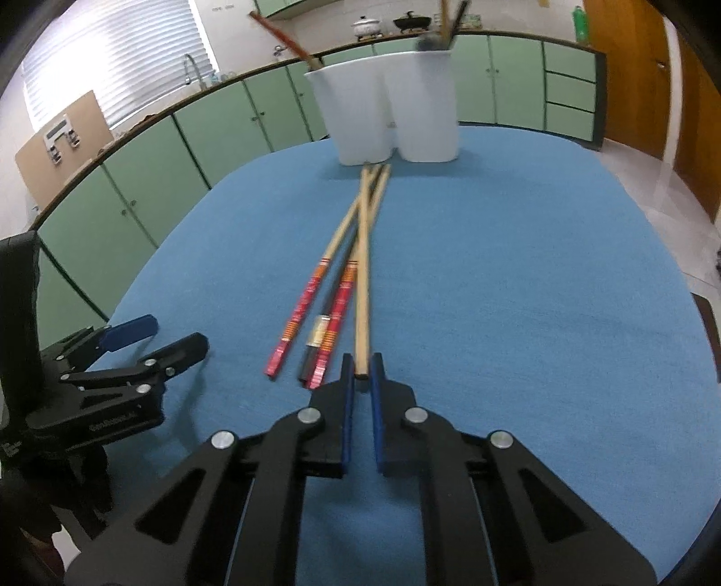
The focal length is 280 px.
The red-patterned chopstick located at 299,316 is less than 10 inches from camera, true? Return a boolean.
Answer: true
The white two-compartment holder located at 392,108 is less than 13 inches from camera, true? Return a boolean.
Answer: true
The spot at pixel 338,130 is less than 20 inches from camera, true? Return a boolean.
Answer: true
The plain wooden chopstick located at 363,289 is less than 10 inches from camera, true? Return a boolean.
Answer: true
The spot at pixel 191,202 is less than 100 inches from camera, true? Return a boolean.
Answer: true
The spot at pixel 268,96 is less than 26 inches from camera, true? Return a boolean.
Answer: false
